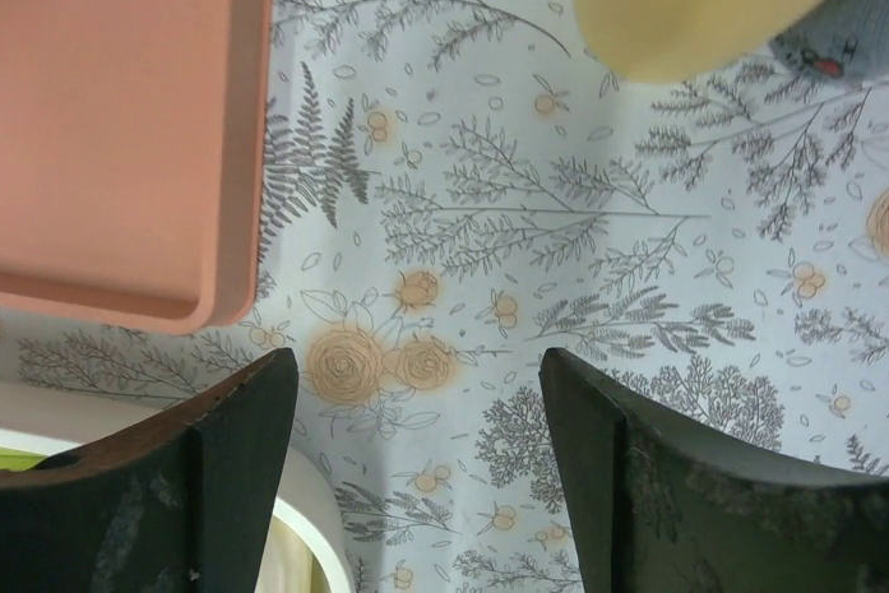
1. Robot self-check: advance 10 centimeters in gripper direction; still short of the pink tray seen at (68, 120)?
yes
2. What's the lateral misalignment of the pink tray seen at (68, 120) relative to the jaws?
Looks like 16.6 centimeters left.
